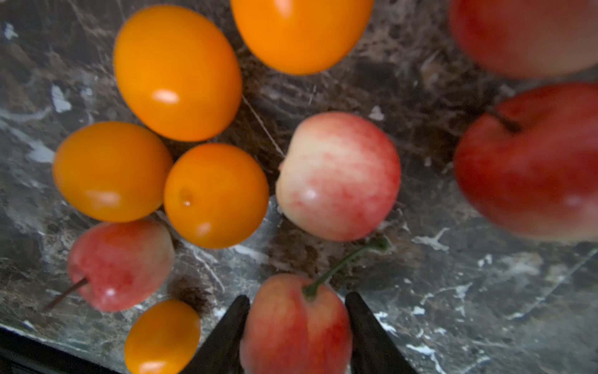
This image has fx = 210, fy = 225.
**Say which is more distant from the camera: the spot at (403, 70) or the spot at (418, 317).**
The spot at (418, 317)

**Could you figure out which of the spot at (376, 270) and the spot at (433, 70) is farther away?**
The spot at (376, 270)

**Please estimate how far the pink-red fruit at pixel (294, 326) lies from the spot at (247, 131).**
About 67 mm

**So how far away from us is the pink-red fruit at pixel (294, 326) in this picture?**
About 70 mm

